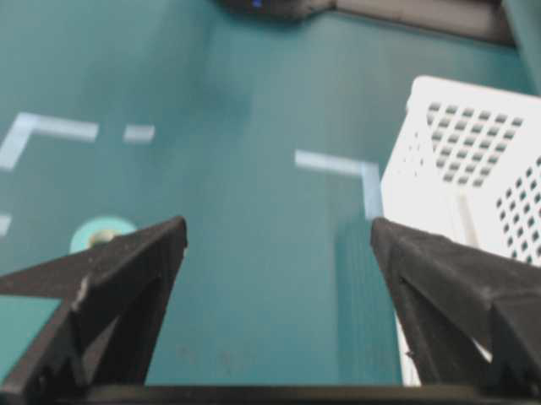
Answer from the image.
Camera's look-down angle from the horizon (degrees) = 49
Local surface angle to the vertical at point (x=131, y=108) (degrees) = 90
